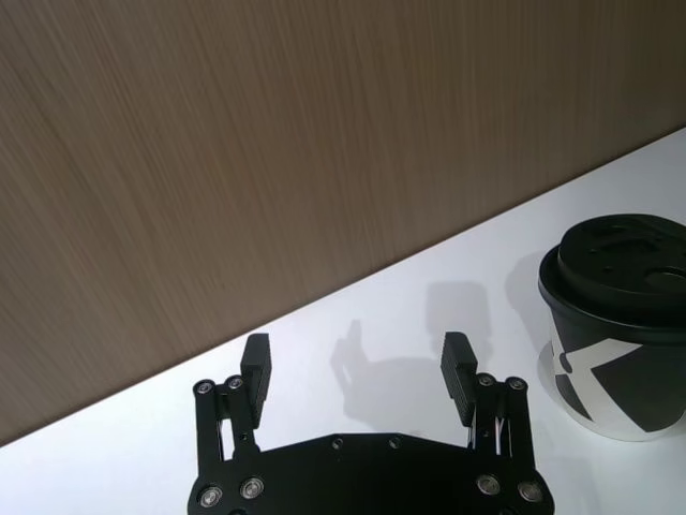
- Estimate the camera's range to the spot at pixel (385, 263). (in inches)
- 18 inches.
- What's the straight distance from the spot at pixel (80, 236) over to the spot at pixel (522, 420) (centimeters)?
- 31 centimeters.
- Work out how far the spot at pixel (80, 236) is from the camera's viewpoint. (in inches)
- 12 inches.
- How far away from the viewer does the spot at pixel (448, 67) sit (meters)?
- 0.39 meters.
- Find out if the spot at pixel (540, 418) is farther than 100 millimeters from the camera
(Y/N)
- Y.
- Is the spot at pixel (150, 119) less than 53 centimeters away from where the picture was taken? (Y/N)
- Y.
